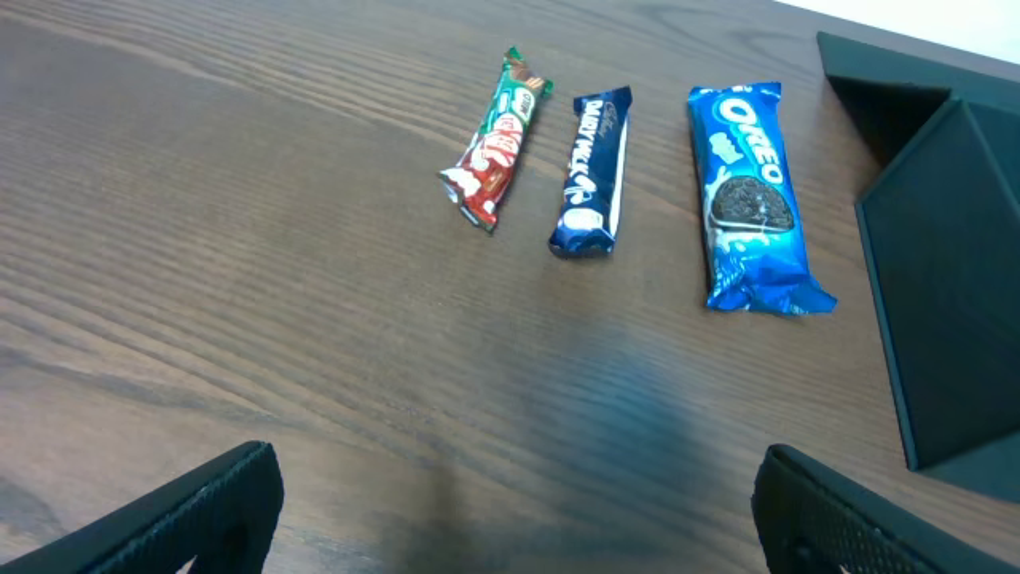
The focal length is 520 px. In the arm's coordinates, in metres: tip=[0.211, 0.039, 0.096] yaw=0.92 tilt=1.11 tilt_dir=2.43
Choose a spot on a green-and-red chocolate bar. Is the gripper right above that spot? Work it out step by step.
Green-and-red chocolate bar: at (475, 180)
Where the gripper would land: (468, 570)
Error right in the image ~ -0.009 m
Error up in the image ~ 0.173 m
Image right, in the arm's axes = (cos(yaw), sin(yaw)) = (cos(0.92), sin(0.92)) = (0.606, 0.796)
Image up, in the arm's axes = (-sin(yaw), cos(yaw)) = (-0.796, 0.606)
Move = error right * image right + error up * image up = -0.009 * (0.606, 0.796) + 0.173 * (-0.796, 0.606) = (-0.143, 0.098) m
Goal = tip + move = (0.211, 0.039) + (-0.143, 0.098) = (0.068, 0.137) m
Length of the move = sqrt((-0.143)**2 + 0.098**2) = 0.173 m
Lined up (within 0.02 m)? 0.173 >= 0.02, so no
